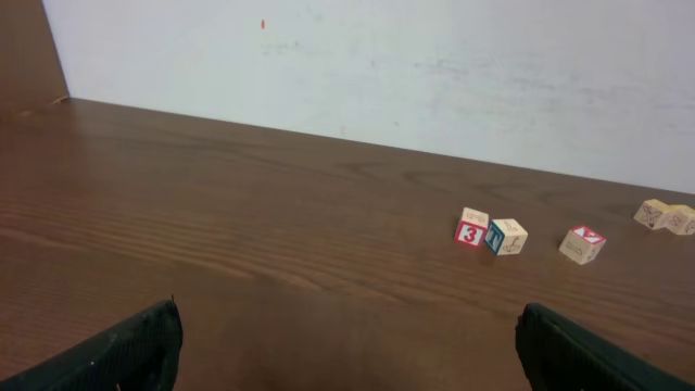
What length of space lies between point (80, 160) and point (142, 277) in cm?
25.3

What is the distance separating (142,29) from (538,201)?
2.143ft

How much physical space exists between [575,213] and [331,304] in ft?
1.280

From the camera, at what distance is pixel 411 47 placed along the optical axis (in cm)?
52.3

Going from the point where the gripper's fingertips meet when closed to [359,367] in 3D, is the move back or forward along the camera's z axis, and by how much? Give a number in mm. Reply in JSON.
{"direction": "forward", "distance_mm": 164}

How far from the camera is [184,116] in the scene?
2.007 ft

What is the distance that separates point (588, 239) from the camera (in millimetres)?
387

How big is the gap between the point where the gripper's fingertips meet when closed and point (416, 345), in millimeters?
211

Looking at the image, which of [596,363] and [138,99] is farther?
[138,99]

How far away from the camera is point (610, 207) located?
20.50 inches

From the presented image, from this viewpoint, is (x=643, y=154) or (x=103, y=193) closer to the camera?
(x=103, y=193)

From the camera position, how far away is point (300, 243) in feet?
1.210

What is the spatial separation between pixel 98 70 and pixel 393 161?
514 millimetres

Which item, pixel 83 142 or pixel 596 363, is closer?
pixel 596 363

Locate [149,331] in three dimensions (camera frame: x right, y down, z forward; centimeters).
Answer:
(-4.6, 3.1, 8.1)

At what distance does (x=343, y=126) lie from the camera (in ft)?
1.946

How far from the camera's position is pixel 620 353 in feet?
0.216

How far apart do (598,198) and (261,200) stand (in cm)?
50.8

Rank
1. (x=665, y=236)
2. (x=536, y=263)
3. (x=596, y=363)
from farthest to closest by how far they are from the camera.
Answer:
(x=665, y=236)
(x=536, y=263)
(x=596, y=363)

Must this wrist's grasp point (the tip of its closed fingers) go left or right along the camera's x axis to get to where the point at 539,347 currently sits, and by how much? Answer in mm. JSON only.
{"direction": "right", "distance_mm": 47}

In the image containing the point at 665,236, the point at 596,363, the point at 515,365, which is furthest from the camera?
the point at 665,236

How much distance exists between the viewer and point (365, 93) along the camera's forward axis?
563mm

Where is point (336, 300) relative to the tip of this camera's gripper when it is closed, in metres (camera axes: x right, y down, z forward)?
(-0.011, 0.058, 0.216)

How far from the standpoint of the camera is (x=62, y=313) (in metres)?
0.265

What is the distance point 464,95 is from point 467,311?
0.358m

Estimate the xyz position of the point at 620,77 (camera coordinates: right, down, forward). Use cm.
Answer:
(40.2, -17.6, 51.7)

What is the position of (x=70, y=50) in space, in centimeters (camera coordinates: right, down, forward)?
(-45.7, -23.8, 57.0)
